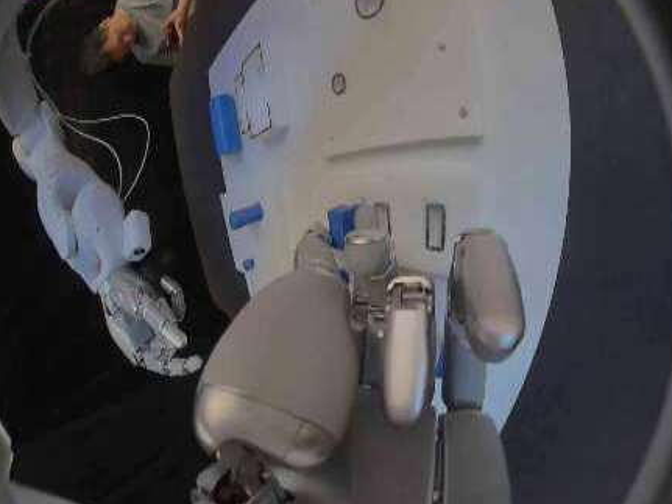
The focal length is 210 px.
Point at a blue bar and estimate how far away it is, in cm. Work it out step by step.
Position in the image: (223, 114)
Endpoints: (220, 96), (229, 153)
Size in the image = sqrt((229 - 220)^2 + (153 - 96)^2) = 58 px
True size ≈ 5.8 cm
Depth = focal length * true size / size in the image = 210 * 5.8 / 58 = 21.0 cm
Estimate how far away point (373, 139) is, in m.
0.126
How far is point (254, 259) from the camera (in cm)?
27.7
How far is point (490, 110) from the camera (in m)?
0.081
